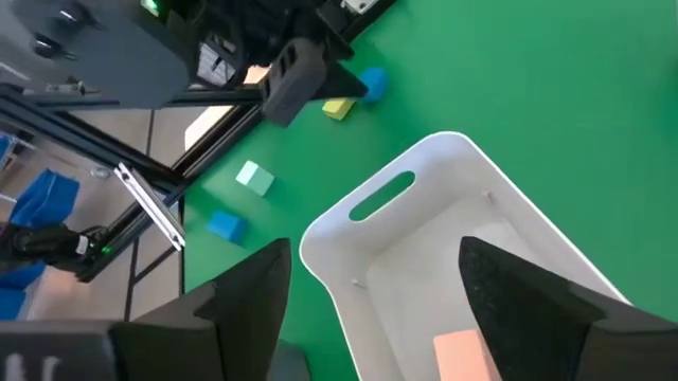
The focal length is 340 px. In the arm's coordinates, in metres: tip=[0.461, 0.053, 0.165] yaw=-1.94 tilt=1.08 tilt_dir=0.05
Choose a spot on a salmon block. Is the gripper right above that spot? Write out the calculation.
Salmon block: pixel (464, 355)
Where the gripper would land: (508, 331)
Gap right in the picture ~ -0.021 m
Gap up in the picture ~ -0.015 m
Picture right, in the arm's axes = (cos(yaw), sin(yaw)) = (cos(-1.94), sin(-1.94)) = (-0.361, -0.933)
Picture up, in the arm's axes = (-sin(yaw), cos(yaw)) = (0.933, -0.361)
Move = gap right * picture right + gap up * picture up = -0.021 * (-0.361, -0.933) + (-0.015) * (0.933, -0.361) = (-0.006, 0.025) m
New position = tip + move = (0.461, 0.053) + (-0.006, 0.025) = (0.455, 0.078) m
Distance to move = sqrt((-0.006)**2 + 0.025**2) = 0.026 m
Lined up (within 0.02 m)? 0.026 >= 0.02, so no
